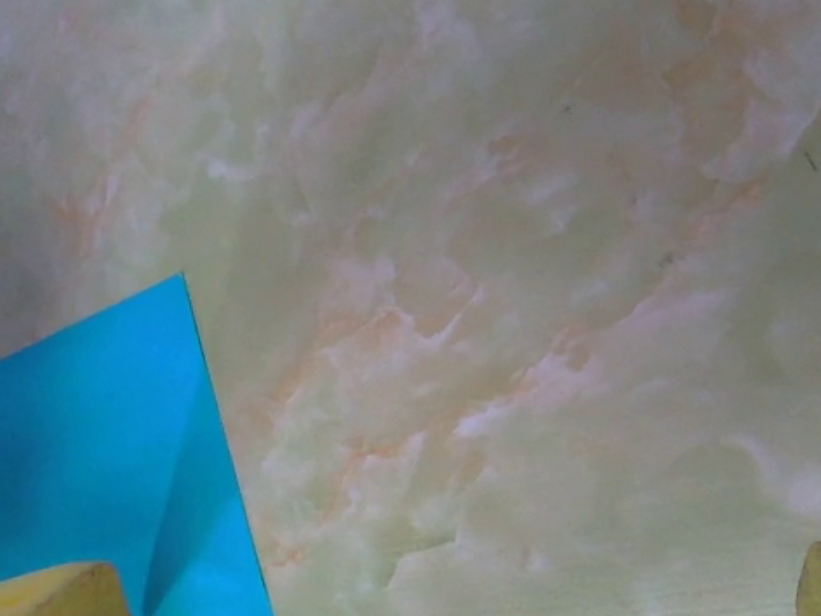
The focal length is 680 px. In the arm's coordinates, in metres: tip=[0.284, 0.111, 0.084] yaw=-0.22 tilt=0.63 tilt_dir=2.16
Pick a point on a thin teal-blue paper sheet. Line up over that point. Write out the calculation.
Thin teal-blue paper sheet: at (80, 449)
Spot straight below the gripper: (604, 467)
Gap right in the picture ≈ -0.187 m
Gap up in the picture ≈ -0.009 m (measured in the arm's xy plane; from this camera angle, the point appears above the landing spot)
Picture right, in the arm's axes = (cos(yaw), sin(yaw)) = (cos(-0.22), sin(-0.22)) = (0.976, -0.218)
Picture up, in the arm's axes = (-sin(yaw), cos(yaw)) = (0.218, 0.976)
Move = gap right × picture right + gap up × picture up = -0.187 × (0.976, -0.218) + (-0.009) × (0.218, 0.976) = (-0.184, 0.032) m
New position = tip + move = (0.284, 0.111) + (-0.184, 0.032) = (0.100, 0.143) m
Length of the move = √((-0.184)² + 0.032²) = 0.187 m
Lined up to begin with (within 0.02 m)? 0.187 ≥ 0.02, so no
